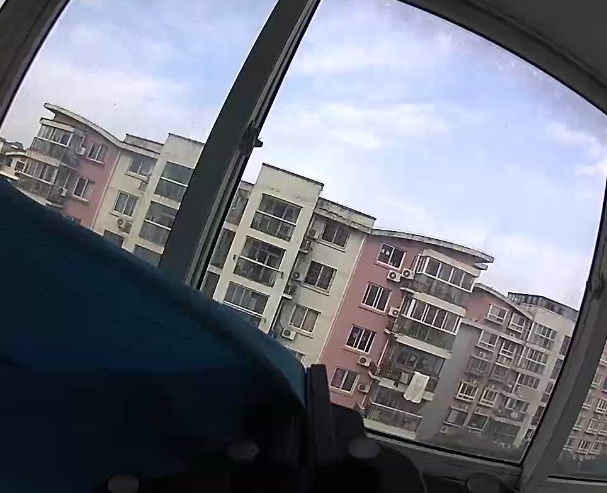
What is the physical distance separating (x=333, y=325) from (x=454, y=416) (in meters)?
0.349

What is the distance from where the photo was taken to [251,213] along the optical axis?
0.718m

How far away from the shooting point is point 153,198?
69.9 centimetres

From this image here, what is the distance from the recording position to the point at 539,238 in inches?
29.22

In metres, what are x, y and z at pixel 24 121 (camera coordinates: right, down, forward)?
(-0.638, -0.298, 0.686)

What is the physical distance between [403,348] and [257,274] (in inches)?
12.67

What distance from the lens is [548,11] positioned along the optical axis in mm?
622

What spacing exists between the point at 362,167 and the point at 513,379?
571 mm

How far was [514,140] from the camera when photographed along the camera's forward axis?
29.10 inches

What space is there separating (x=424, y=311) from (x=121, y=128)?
712mm

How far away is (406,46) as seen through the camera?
72.8 centimetres

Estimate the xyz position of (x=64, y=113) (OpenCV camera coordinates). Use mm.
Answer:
(-519, -298, 691)

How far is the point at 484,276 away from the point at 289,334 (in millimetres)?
414

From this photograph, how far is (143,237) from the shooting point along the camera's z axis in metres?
0.699

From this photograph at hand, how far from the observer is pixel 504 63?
2.407 ft

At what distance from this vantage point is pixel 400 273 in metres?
0.729

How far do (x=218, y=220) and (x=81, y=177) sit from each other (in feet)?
1.042

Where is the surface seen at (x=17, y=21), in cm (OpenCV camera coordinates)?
(-64.1, -52.1, 58.0)
